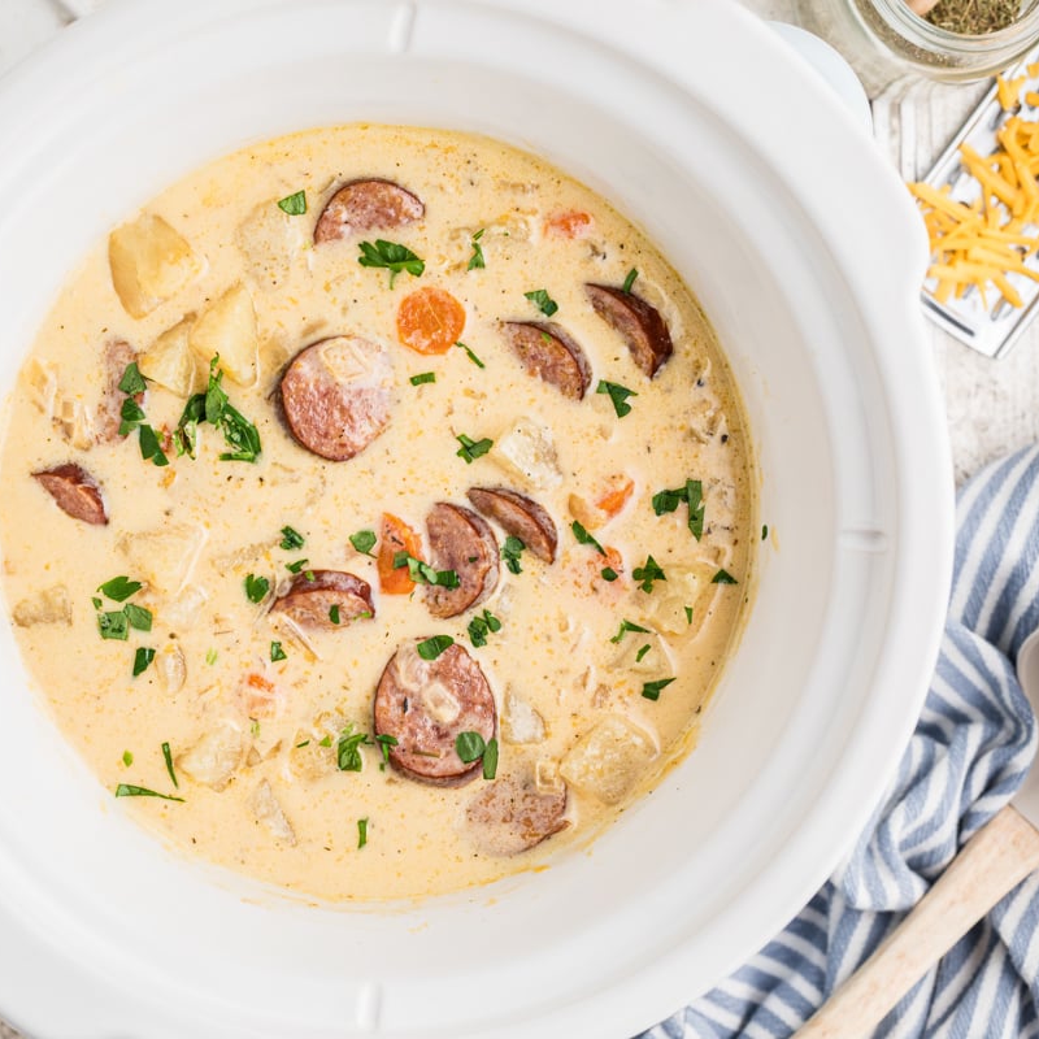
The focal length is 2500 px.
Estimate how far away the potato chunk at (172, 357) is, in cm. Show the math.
Edges: (137, 359), (194, 318)
True size ≈ 2.1 cm
Apparent size = sqrt((194 - 137)^2 + (359 - 318)^2) = 70 px
Depth = focal length * true size / apparent size = 2500 * 2.1 / 70 = 75.0 cm
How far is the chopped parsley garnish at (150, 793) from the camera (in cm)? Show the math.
Edges: (115, 794), (184, 799)
True size ≈ 2.1 cm
Apparent size = sqrt((184 - 115)^2 + (799 - 794)^2) = 69 px
Depth = focal length * true size / apparent size = 2500 * 2.1 / 69 = 76.1 cm
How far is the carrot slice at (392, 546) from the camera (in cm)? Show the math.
Edges: (399, 518), (388, 594)
True size ≈ 2.2 cm
Apparent size = sqrt((399 - 388)^2 + (594 - 518)^2) = 77 px
Depth = focal length * true size / apparent size = 2500 * 2.2 / 77 = 71.4 cm
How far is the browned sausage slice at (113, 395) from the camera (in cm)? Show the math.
Edges: (121, 339), (110, 443)
True size ≈ 3.1 cm
Apparent size = sqrt((121 - 110)^2 + (443 - 339)^2) = 105 px
Depth = focal length * true size / apparent size = 2500 * 3.1 / 105 = 73.8 cm
